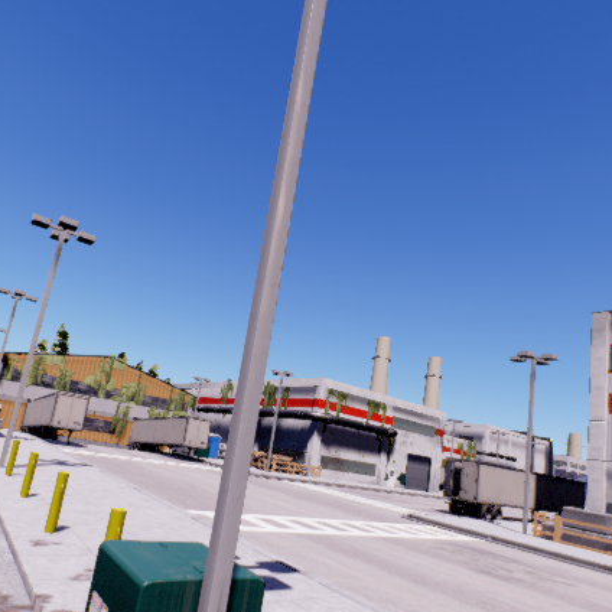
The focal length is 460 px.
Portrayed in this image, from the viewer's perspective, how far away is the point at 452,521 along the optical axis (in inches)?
976

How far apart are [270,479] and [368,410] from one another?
21700 millimetres

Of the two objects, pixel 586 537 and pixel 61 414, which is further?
pixel 61 414

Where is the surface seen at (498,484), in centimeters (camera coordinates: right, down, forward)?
(1368, 1295, 3306)

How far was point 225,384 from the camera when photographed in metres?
68.2

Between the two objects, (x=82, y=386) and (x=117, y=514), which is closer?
(x=117, y=514)

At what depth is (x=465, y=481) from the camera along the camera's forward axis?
106 feet

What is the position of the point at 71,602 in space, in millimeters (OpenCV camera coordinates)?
(-3046, 3852, 5368)

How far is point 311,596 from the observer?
7.41m

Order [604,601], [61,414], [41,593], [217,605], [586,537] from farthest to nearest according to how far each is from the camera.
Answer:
1. [61,414]
2. [586,537]
3. [604,601]
4. [41,593]
5. [217,605]

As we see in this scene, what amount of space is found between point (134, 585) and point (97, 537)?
613cm

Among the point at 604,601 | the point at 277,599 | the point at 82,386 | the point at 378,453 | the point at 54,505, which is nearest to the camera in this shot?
the point at 277,599

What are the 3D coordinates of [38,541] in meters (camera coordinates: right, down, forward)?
(-4.92, 4.33, 7.66)

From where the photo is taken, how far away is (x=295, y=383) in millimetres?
55263

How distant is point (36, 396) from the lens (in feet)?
157

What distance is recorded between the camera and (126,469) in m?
25.3

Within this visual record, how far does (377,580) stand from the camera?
1031 centimetres

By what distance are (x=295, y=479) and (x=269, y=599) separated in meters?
34.6

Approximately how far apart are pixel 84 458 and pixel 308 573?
2451cm

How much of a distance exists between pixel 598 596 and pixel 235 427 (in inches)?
572

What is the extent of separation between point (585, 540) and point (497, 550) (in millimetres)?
7219

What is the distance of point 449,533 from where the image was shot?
2167 cm
